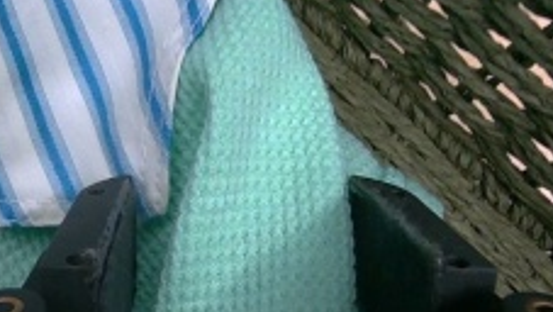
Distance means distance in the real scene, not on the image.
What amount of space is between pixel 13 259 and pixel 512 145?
0.119m

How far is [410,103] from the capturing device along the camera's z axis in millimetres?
157

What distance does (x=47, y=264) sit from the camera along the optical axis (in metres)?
0.069

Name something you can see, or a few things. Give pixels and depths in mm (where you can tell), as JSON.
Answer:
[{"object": "woven basket wall", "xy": [532, 40], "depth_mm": 111}, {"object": "mint cloth", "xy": [252, 196]}]

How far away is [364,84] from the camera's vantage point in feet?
0.522

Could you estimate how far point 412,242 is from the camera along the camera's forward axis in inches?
3.09

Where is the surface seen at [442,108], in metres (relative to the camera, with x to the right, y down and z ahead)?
(0.043, -0.012, 0.150)

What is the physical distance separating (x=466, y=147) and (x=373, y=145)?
0.081 ft

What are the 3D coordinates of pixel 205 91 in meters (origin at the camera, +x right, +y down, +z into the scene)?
(-0.013, -0.012, 0.097)

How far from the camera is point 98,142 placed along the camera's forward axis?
104 mm

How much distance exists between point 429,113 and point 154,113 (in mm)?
81

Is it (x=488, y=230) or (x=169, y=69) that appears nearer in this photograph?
(x=169, y=69)

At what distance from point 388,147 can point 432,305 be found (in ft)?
0.283

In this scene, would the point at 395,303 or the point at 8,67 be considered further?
the point at 8,67

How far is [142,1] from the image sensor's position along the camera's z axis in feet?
0.366

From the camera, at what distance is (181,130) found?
10.4cm

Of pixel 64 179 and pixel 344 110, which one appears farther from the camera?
pixel 344 110

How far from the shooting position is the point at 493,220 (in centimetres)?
15.6
